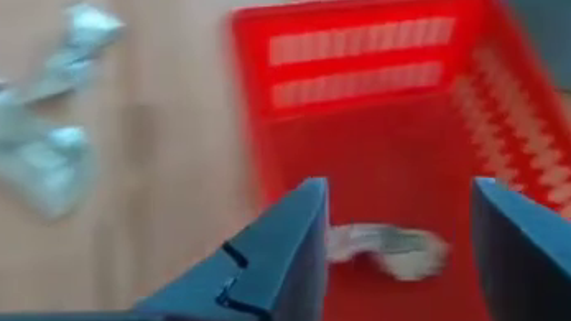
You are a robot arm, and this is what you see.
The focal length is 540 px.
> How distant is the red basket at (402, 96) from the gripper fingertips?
Distance from the fingertips to the red basket: 145 millimetres.
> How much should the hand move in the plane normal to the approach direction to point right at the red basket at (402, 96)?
The gripper should go 9 millimetres to the right and 24 millimetres down.
